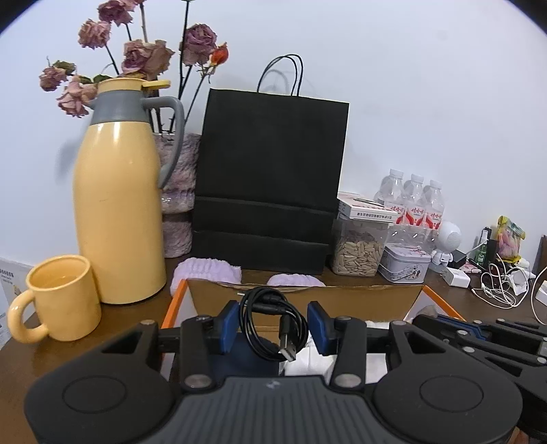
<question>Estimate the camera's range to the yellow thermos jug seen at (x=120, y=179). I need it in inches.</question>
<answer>10.2 in</answer>
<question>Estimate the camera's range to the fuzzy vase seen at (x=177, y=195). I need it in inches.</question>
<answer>16.5 in</answer>
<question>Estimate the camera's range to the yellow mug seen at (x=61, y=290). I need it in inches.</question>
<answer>7.9 in</answer>
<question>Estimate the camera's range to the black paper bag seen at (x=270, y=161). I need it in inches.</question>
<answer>16.4 in</answer>
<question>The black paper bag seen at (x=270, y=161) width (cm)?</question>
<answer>24.7 cm</answer>
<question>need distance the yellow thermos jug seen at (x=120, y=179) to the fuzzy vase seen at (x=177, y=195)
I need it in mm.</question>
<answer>161 mm</answer>
